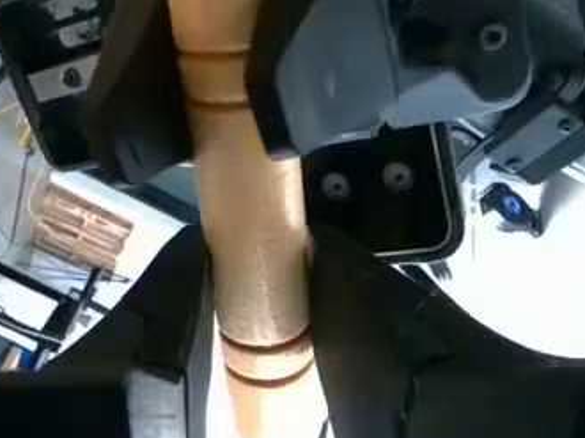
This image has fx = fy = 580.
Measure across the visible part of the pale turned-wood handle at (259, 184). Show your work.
Physical size ≈ 1.6 cm
Endpoints: (197, 191), (299, 181)
Apparent size = √((299 − 197)² + (191 − 181)²) = 102 px
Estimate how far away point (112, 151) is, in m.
0.085
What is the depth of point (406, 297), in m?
0.075
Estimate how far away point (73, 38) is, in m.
0.165
